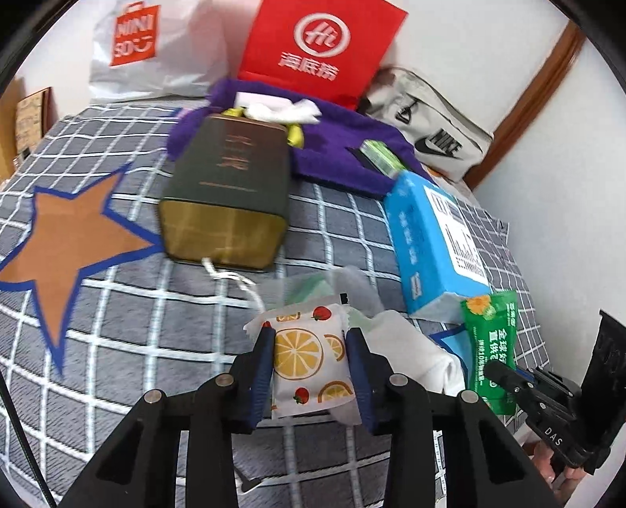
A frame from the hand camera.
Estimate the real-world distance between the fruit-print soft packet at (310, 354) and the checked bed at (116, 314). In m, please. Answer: It's about 0.125 m.
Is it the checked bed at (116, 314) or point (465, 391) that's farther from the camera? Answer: The checked bed at (116, 314).
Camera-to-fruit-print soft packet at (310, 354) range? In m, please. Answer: Around 0.112 m.
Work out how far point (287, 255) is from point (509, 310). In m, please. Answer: I get 0.194 m.
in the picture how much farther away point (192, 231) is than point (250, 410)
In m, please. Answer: 0.069 m.
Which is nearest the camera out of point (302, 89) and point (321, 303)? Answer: That's point (321, 303).
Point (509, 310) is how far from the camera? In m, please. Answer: Point (509, 310) sits about 0.149 m away.
